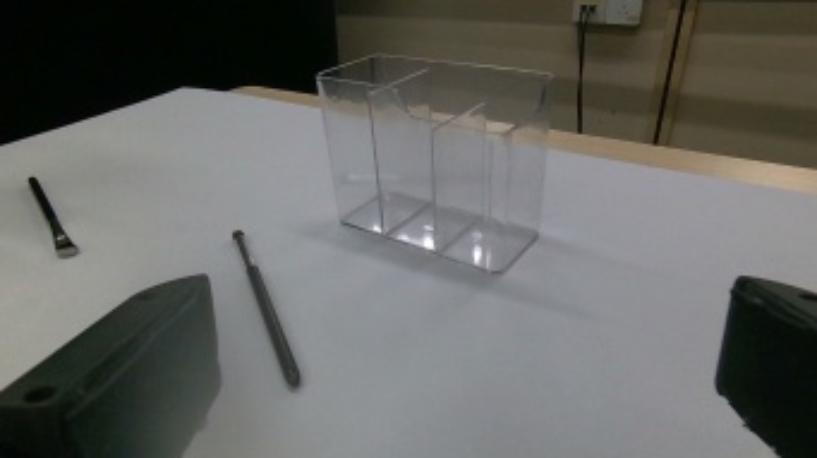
<question>What's the minimum gripper opening that fits around the organizer in inches? Just the number.</question>
<answer>5.2</answer>
<question>The organizer — depth in inches? Just the number.</question>
<answer>10.6</answer>
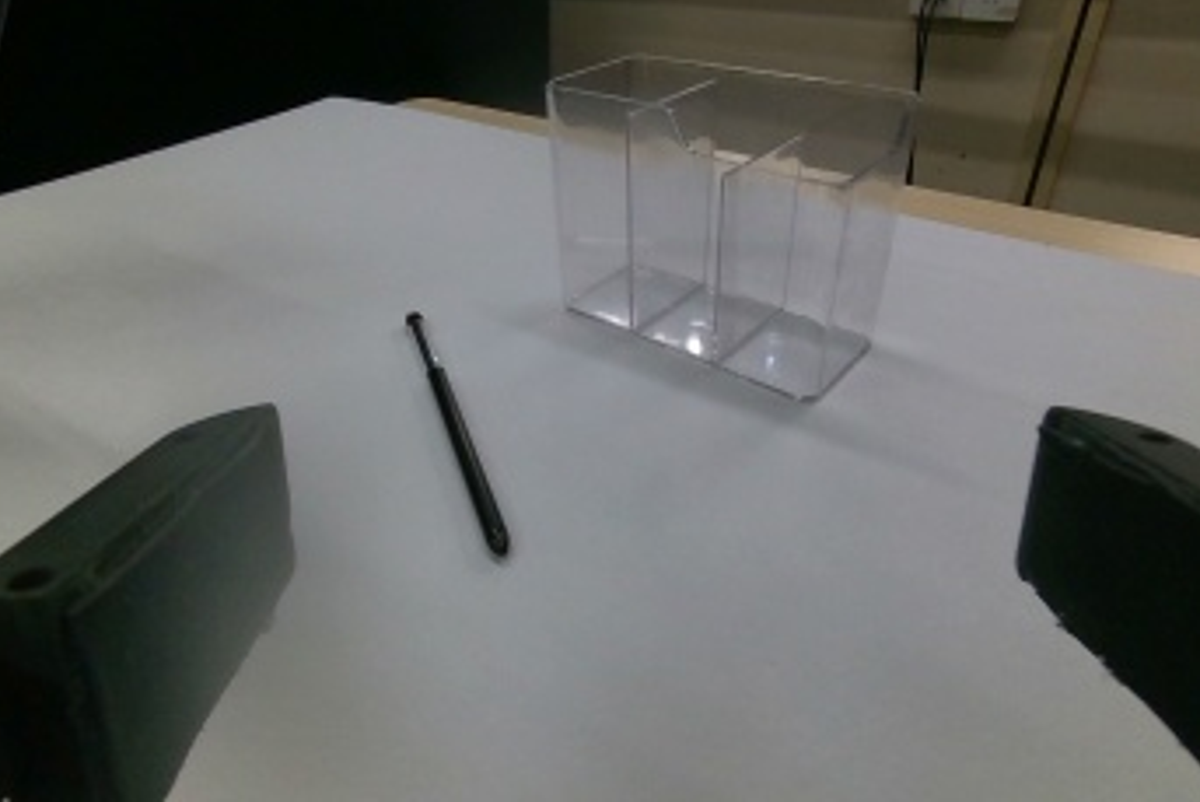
<question>The organizer — depth in inches? Just the number.</question>
<answer>10.1</answer>
